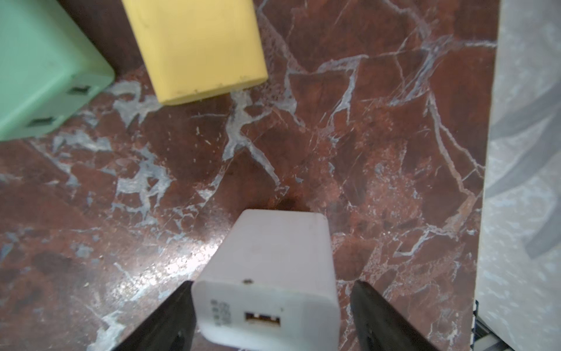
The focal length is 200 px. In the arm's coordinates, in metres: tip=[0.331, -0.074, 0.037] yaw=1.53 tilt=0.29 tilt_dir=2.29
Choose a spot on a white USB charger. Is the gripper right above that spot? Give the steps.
White USB charger: pixel (266, 273)
Going straight down, the gripper lands at: (264, 248)
Gap right in the picture ≈ -0.007 m
Gap up in the picture ≈ 0.027 m, after correcting for the viewing angle (in raw pixels, the point is below the landing spot)
Picture right, in the arm's axes = (cos(yaw), sin(yaw)) = (cos(1.53), sin(1.53)) = (0.041, 0.999)
Picture up, in the arm's axes = (-sin(yaw), cos(yaw)) = (-0.999, 0.041)
Move = gap right × picture right + gap up × picture up = -0.007 × (0.041, 0.999) + 0.027 × (-0.999, 0.041) = (-0.027, -0.006) m
Goal = tip + move = (0.331, -0.074) + (-0.027, -0.006) = (0.304, -0.080) m
Distance to move = √((-0.027)² + (-0.006)²) = 0.028 m
Lined up (within 0.02 m)? 0.028 ≥ 0.02, so no
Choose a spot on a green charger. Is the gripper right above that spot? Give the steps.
Green charger: pixel (39, 76)
Going straight down, the gripper lands at: (264, 248)
Gap right in the picture ≈ -0.075 m
Gap up in the picture ≈ 0.085 m
Picture right, in the arm's axes = (cos(yaw), sin(yaw)) = (cos(1.53), sin(1.53)) = (0.041, 0.999)
Picture up, in the arm's axes = (-sin(yaw), cos(yaw)) = (-0.999, 0.041)
Move = gap right × picture right + gap up × picture up = -0.075 × (0.041, 0.999) + 0.085 × (-0.999, 0.041) = (-0.088, -0.071) m
Goal = tip + move = (0.331, -0.074) + (-0.088, -0.071) = (0.243, -0.145) m
Distance to move = √((-0.088)² + (-0.071)²) = 0.113 m
Lined up (within 0.02 m)? 0.113 ≥ 0.02, so no
